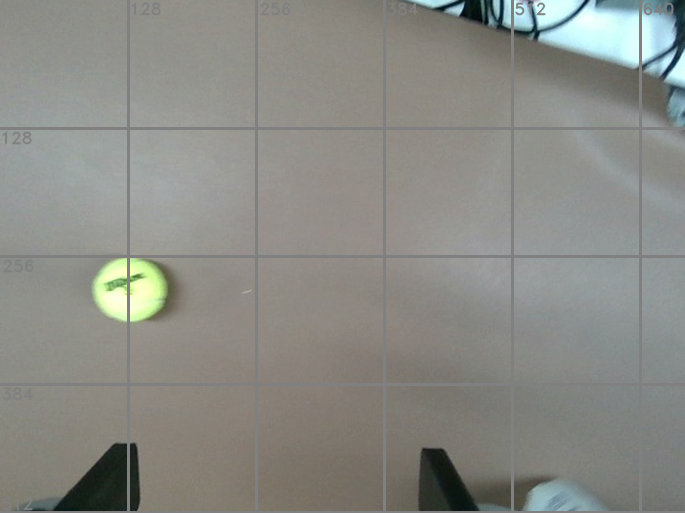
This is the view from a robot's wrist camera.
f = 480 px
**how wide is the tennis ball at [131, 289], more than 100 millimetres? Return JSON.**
{"answer": false}

